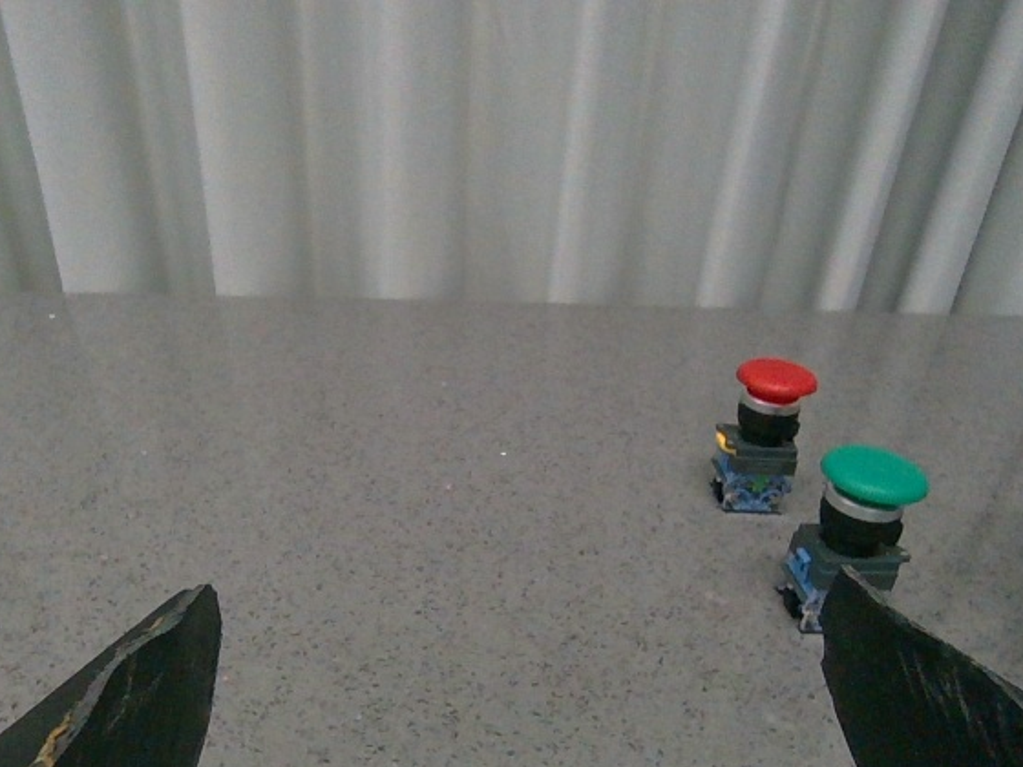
How wide is the red-capped button at pixel <777, 382>, so I know how far to open the claw (cm)? About 3.6cm.
